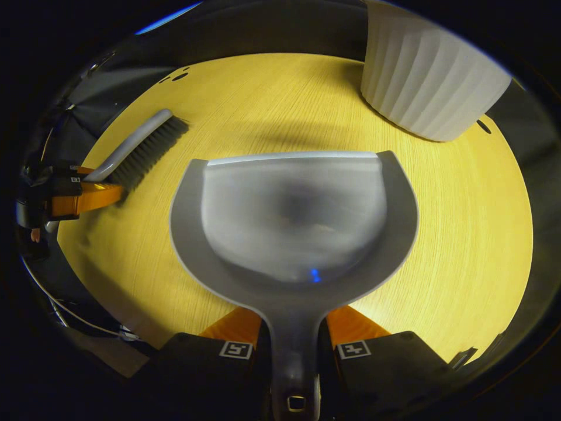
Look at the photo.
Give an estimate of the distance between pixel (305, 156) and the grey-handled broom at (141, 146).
22.2 centimetres
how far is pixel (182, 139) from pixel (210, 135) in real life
4.9 centimetres
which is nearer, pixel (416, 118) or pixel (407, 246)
pixel (407, 246)
